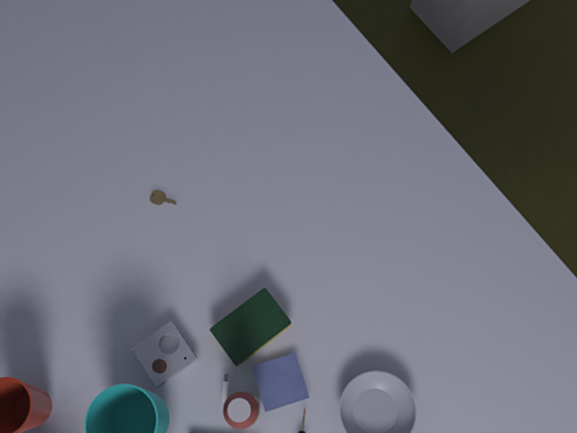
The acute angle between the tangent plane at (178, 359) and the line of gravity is 89°.
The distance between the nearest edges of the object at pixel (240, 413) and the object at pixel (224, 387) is 0.7 cm.
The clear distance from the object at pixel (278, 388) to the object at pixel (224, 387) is 3.9 cm.
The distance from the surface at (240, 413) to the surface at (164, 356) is 19.4 cm.
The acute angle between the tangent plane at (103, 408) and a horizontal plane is 87°.
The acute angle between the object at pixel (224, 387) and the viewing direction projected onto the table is 3°.
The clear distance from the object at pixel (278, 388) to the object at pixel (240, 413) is 0.5 cm.
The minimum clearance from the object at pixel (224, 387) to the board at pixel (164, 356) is 4.9 cm.
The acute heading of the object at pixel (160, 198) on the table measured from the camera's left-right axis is 19°.
